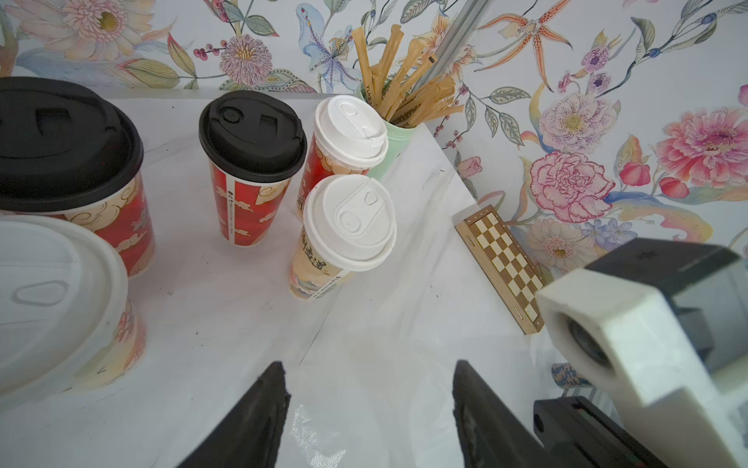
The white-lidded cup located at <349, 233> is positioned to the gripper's left.
